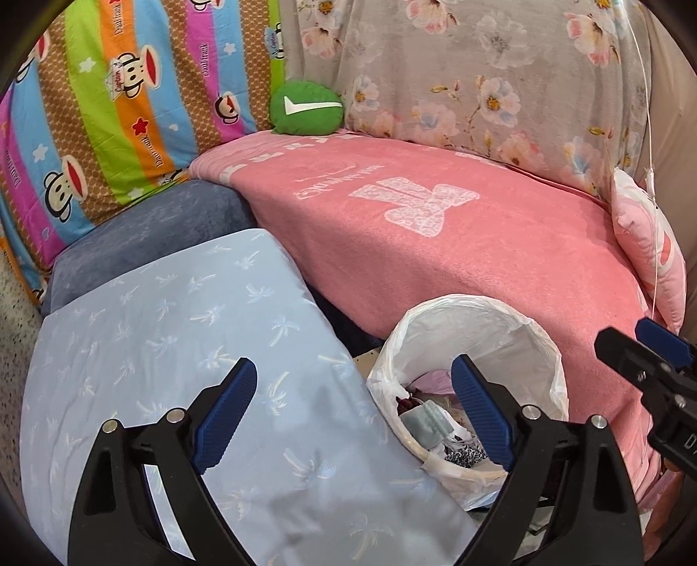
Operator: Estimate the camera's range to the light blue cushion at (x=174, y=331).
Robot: 0.322 meters
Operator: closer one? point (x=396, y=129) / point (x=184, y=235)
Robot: Point (x=184, y=235)
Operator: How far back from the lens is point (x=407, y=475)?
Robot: 0.200 meters
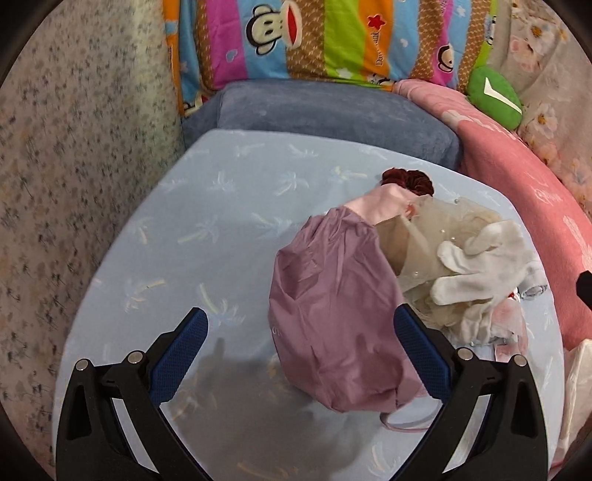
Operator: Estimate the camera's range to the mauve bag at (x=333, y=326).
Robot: 0.142 meters
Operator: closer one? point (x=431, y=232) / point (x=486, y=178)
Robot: Point (x=431, y=232)
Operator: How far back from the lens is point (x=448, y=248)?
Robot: 0.168 meters
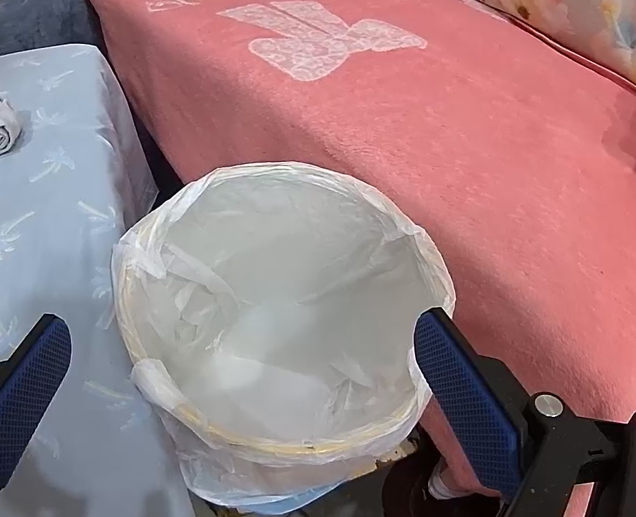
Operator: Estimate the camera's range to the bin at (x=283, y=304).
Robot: 0.490 meters
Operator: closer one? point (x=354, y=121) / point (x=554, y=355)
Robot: Point (x=554, y=355)
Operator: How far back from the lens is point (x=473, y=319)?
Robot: 0.351 meters
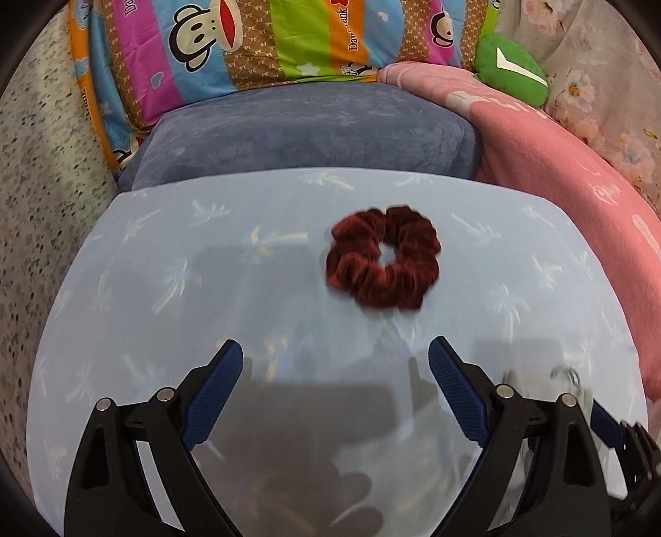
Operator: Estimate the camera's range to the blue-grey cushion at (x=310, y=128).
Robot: 0.363 meters
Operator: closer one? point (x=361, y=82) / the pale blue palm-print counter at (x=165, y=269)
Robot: The pale blue palm-print counter at (x=165, y=269)
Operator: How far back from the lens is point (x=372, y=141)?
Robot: 0.397 meters
